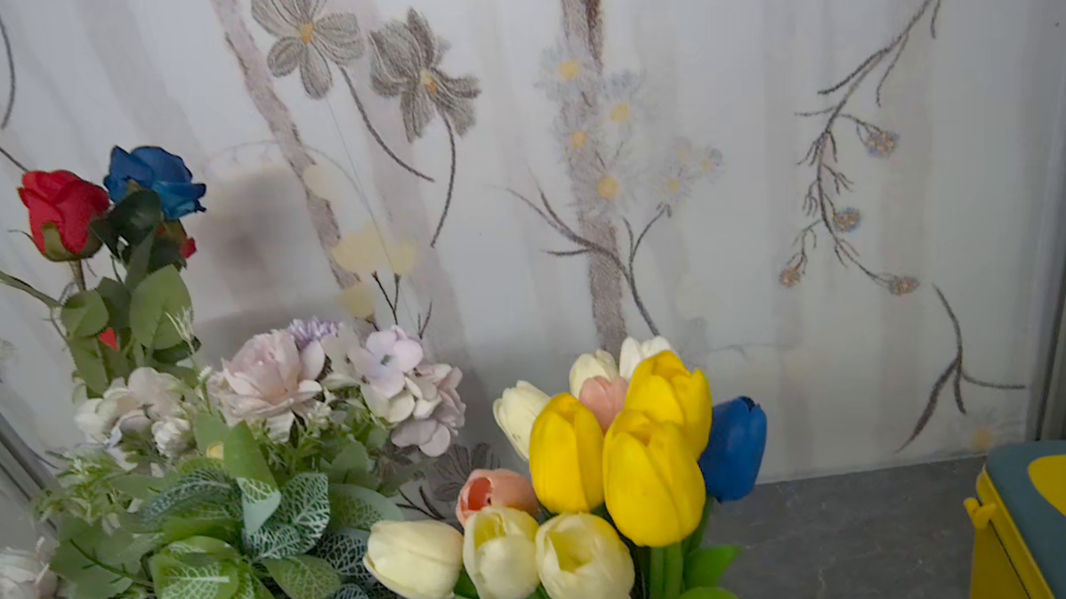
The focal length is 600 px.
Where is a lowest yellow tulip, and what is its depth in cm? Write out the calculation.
Location: (656, 489)
Opposite edges: (603, 478), (702, 478)
Size in the image = 702 − 603 = 99 px
True size ≈ 3.5 cm
Depth = focal length × true size ÷ size in the image = 600 × 3.5 ÷ 99 = 21.2 cm
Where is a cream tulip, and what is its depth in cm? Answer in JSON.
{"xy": [501, 530], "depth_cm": 22.8}
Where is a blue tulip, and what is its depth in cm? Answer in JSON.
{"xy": [732, 456], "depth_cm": 25.9}
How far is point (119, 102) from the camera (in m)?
0.576
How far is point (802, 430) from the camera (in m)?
0.650
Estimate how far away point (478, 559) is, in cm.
21.9
